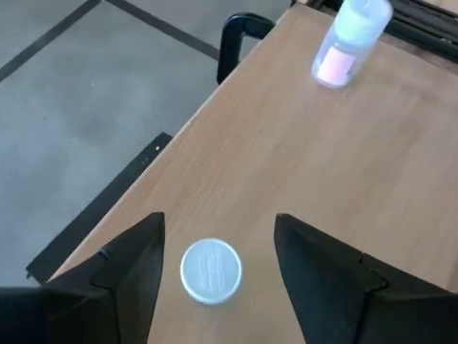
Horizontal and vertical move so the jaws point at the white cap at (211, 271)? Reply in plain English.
In the wrist camera view, aligning the jaws with the white cap at (211, 271) takes a move of 0 cm to the left and 3 cm down.
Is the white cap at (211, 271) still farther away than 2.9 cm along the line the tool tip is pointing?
No
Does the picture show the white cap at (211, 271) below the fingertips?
Yes.
